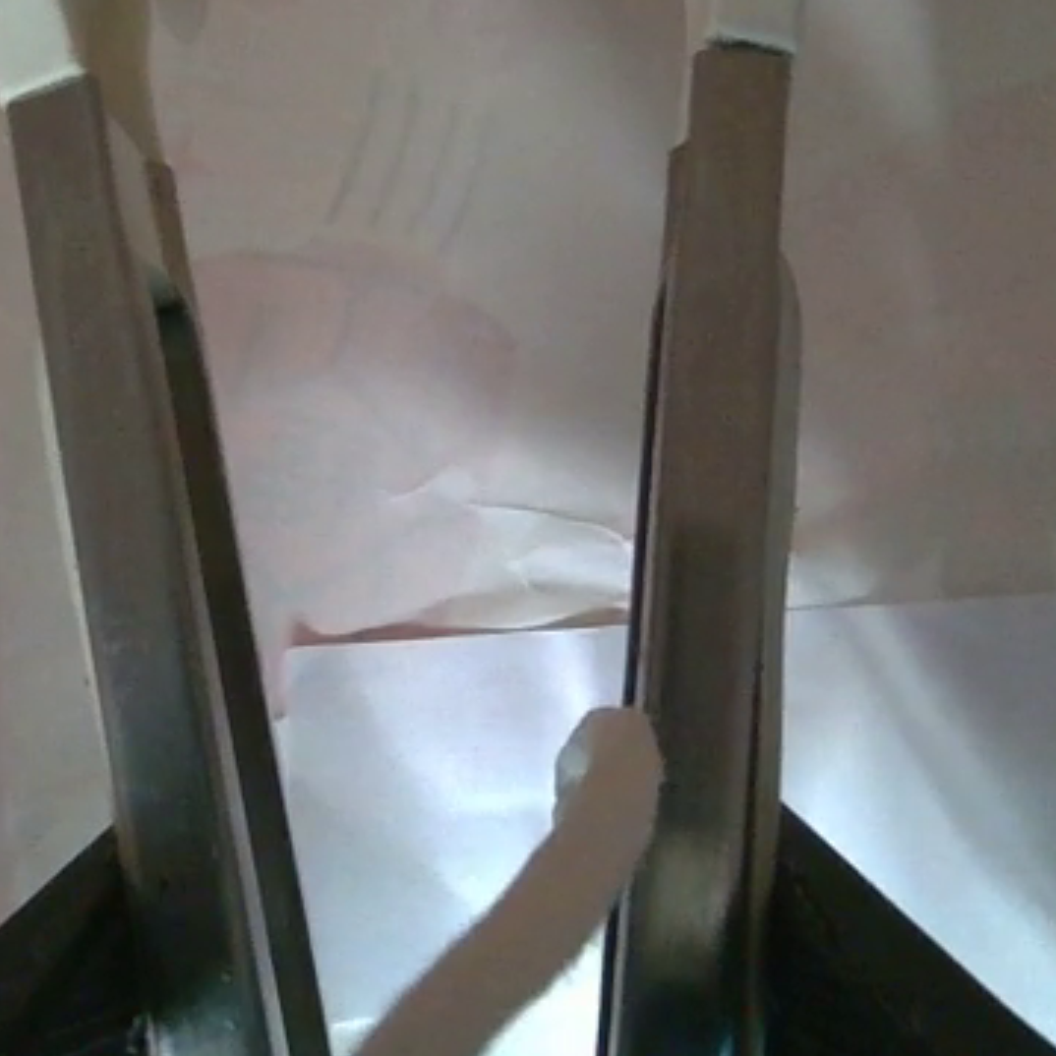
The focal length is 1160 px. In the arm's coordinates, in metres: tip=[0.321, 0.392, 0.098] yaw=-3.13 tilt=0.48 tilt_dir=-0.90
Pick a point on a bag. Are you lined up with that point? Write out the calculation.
Bag: at (464, 346)
Where the gripper would land: (626, 608)
Offset right in the picture ≈ -0.026 m
Offset up in the picture ≈ 0.040 m
Picture right, in the arm's axes = (cos(yaw), sin(yaw)) = (cos(-3.13), sin(-3.13)) = (-1.000, -0.012)
Picture up, in the arm's axes = (-sin(yaw), cos(yaw)) = (0.012, -1.000)
Move = offset right × picture right + offset up × picture up = -0.026 × (-1.000, -0.012) + 0.040 × (0.012, -1.000) = (0.026, -0.040) m
New position = tip + move = (0.321, 0.392) + (0.026, -0.040) = (0.347, 0.352) m
Distance to move = √(0.026² + (-0.040)²) = 0.048 m
Lined up (within 0.02 m)? 0.048 ≥ 0.02, so no
